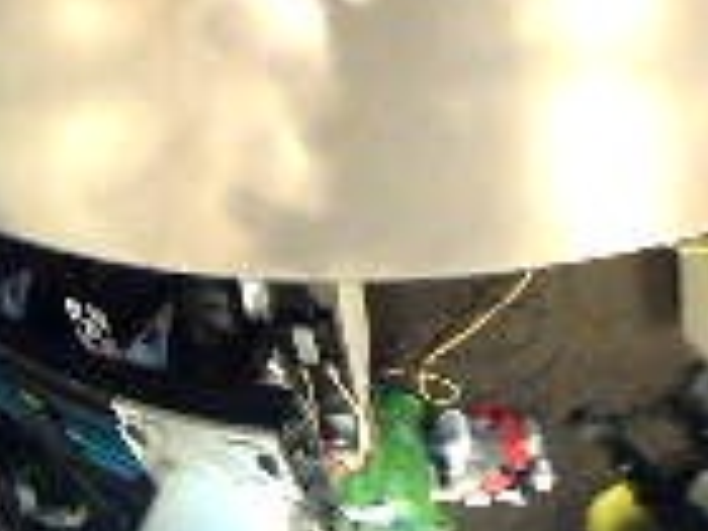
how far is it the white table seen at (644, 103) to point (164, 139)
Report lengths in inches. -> Approx. 12.3 in
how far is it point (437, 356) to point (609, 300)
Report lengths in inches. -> Approx. 22.0 in
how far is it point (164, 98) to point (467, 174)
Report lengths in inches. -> Approx. 7.7 in
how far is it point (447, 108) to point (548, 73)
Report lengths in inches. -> Approx. 2.5 in
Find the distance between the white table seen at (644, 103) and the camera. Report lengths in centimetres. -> Approx. 17.7 cm
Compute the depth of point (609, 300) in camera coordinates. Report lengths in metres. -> Approx. 1.090 m
